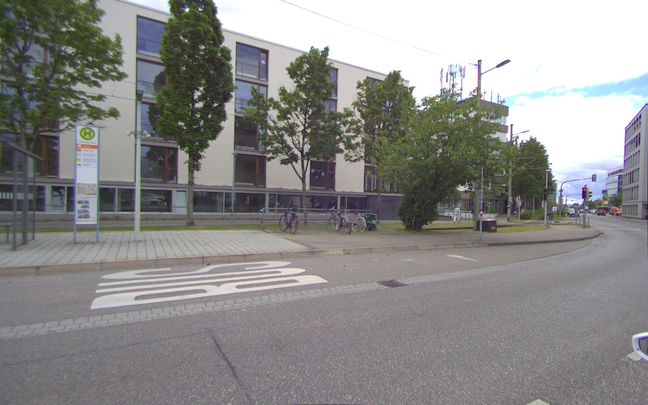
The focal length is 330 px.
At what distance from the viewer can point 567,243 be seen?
1449cm

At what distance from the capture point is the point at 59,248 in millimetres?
7842

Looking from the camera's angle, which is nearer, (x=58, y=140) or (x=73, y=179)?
(x=73, y=179)

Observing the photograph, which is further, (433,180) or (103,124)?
(103,124)

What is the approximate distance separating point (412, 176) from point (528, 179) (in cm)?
5600

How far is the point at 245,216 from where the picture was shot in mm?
24461

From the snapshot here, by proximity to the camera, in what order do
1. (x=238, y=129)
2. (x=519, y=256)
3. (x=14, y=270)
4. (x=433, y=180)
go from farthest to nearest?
(x=238, y=129) → (x=433, y=180) → (x=519, y=256) → (x=14, y=270)

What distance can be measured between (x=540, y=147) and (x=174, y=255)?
220 ft

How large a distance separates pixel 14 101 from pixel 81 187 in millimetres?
8658

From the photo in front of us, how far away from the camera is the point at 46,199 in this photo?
61.5ft

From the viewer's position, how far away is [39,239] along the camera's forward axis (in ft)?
29.0

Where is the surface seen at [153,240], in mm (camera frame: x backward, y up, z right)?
(-9553, -982, -4972)

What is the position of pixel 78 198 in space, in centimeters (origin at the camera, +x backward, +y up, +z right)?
(-901, 16, -672)

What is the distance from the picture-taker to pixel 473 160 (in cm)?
1467

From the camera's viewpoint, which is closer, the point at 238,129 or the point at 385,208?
the point at 238,129

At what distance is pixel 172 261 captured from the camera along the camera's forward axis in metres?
7.47

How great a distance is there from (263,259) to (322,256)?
1.61 metres

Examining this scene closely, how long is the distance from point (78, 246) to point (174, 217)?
526 inches

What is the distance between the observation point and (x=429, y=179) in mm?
15699

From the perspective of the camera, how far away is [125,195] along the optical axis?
2069 cm

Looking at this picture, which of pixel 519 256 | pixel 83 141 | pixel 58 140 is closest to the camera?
pixel 83 141

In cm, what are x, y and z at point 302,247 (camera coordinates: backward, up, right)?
(-924, -114, -68)

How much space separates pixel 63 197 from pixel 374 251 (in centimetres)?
1905
